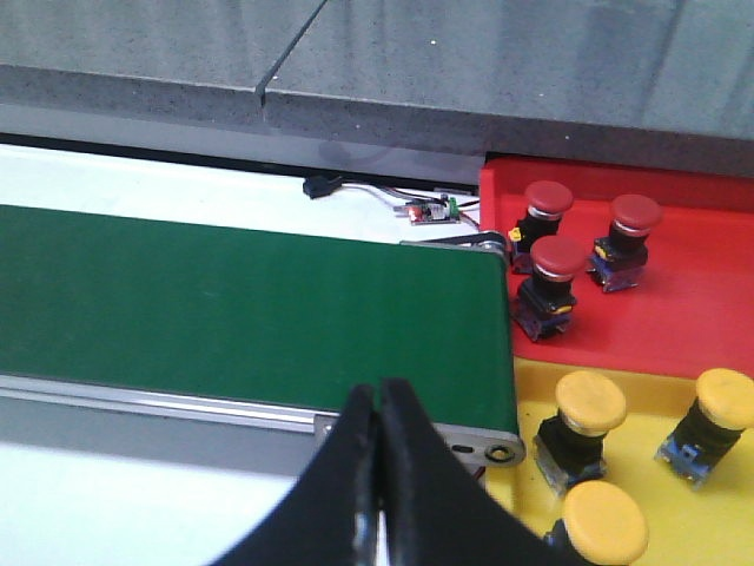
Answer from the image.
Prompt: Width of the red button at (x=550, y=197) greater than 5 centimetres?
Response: No

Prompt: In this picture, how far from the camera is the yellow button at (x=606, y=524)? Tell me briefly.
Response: Maybe 26 centimetres.

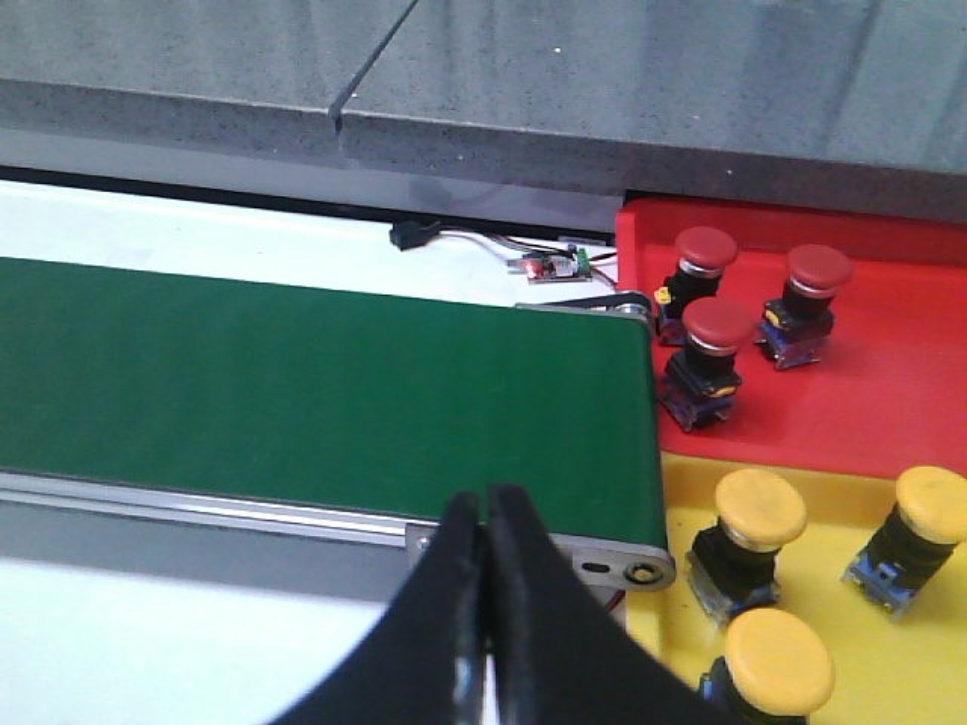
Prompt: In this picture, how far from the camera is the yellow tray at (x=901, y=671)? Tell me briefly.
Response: Maybe 34 centimetres.

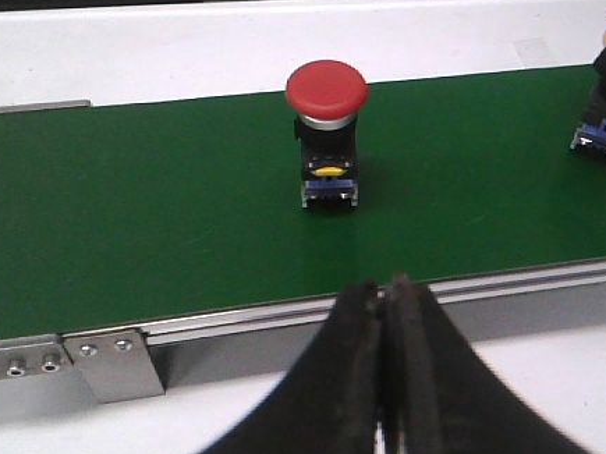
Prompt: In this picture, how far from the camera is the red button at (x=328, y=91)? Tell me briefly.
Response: Maybe 30 centimetres.

